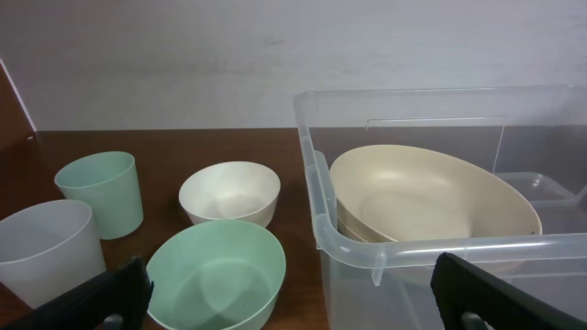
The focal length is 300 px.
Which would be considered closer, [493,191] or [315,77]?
[493,191]

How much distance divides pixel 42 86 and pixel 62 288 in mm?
550

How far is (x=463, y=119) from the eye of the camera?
401mm

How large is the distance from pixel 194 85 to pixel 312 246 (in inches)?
16.59

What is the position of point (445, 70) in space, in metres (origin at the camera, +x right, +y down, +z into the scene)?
(0.291, -0.185, 0.573)

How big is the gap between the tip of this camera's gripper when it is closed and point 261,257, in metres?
0.210

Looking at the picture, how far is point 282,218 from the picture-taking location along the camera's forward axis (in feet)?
1.241

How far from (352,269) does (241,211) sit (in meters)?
0.239

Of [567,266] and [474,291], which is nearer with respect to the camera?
[474,291]

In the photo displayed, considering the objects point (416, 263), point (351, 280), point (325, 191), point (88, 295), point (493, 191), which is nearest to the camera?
point (88, 295)

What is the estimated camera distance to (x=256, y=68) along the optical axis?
1.889ft

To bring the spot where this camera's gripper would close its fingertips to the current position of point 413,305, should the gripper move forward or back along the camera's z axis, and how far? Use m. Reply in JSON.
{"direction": "forward", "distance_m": 0.105}

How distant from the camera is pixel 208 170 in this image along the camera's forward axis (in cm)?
38.7

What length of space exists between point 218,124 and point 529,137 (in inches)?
21.32

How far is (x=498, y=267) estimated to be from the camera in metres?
0.162

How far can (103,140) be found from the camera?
1.956 ft

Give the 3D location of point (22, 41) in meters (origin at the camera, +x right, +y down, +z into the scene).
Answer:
(-0.515, -0.235, 0.558)

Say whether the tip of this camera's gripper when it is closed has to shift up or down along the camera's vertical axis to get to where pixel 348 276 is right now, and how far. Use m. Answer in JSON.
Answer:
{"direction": "down", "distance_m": 0.034}

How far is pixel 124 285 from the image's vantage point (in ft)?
0.266

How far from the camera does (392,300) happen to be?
196 millimetres

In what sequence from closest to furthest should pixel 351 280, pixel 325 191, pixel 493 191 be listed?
pixel 351 280
pixel 325 191
pixel 493 191

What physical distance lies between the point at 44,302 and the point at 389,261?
0.274 metres

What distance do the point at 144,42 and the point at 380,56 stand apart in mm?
445

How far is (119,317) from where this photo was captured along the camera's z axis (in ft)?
0.264

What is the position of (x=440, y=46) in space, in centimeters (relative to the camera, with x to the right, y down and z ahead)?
(27.2, -22.3, 55.1)

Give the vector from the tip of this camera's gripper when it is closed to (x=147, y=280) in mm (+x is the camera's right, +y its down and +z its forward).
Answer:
(-47, 4, 0)
